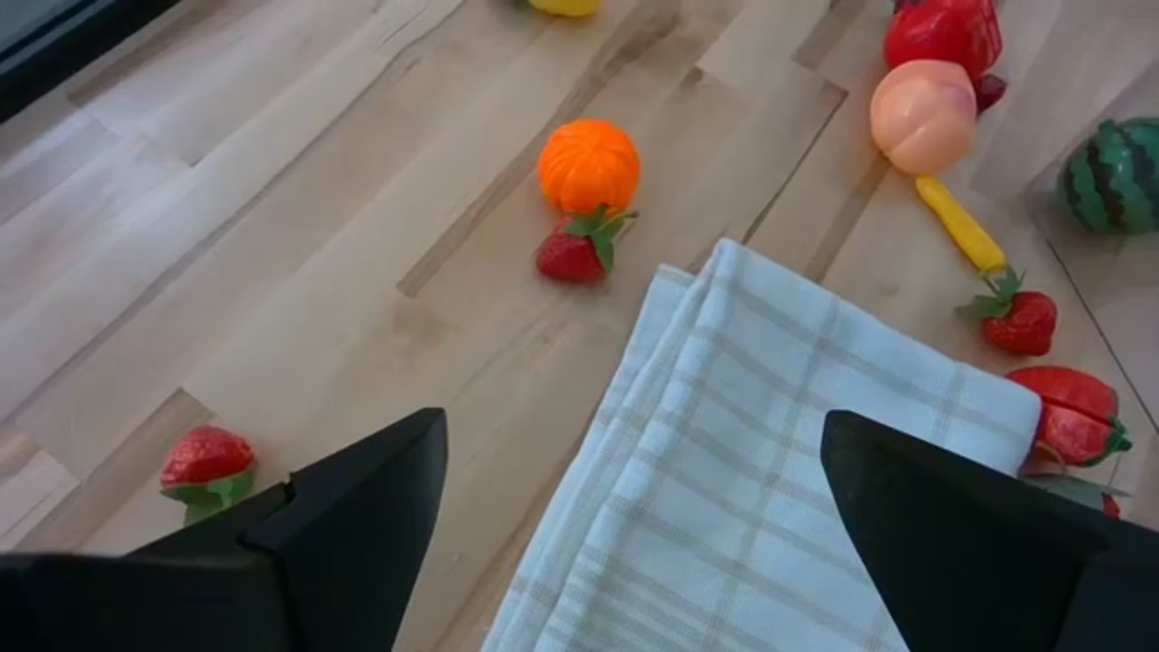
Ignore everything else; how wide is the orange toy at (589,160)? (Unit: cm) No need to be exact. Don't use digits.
five centimetres
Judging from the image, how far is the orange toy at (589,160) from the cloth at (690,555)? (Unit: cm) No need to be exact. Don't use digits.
nineteen centimetres
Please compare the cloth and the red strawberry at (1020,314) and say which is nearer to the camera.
the cloth
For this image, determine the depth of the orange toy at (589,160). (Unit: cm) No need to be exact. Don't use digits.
twenty-nine centimetres
